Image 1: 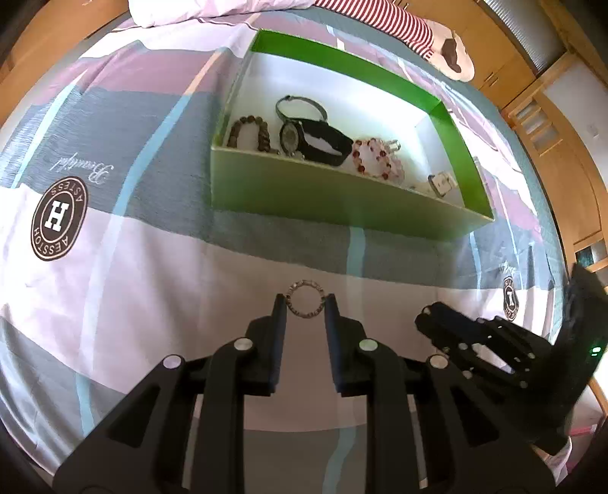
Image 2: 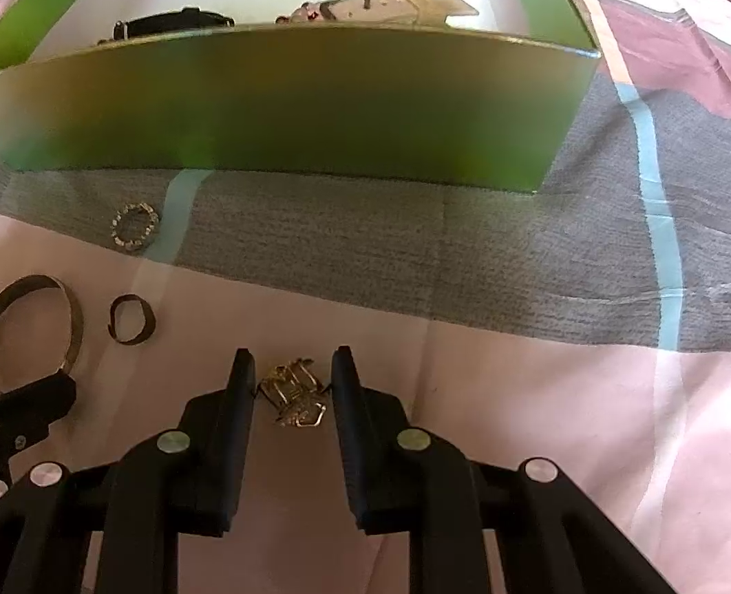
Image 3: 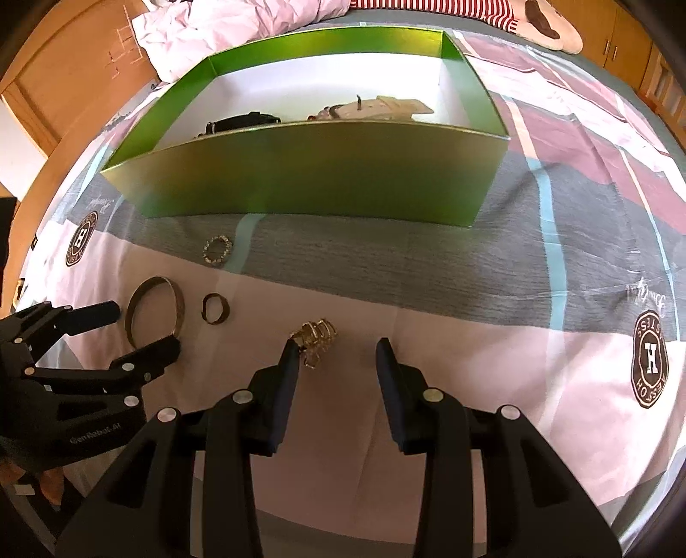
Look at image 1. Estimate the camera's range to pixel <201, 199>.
It's roughly 0.167 m from the lens.

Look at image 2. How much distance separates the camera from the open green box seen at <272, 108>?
It's about 0.127 m away.

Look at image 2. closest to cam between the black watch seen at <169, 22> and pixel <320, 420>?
The nearer one is pixel <320, 420>.

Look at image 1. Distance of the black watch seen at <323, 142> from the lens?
Close to 0.229 m.

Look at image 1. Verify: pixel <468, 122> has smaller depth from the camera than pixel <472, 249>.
no

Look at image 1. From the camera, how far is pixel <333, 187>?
0.145 m, roughly.

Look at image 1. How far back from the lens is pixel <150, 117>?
Approximately 0.174 m.

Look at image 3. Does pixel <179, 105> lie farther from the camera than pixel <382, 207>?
yes

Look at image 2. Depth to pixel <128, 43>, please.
0.098 m.

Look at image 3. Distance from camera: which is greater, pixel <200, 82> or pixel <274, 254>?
Pixel <200, 82> is more distant.

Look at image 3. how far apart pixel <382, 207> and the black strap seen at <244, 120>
It comes to 0.166 m.

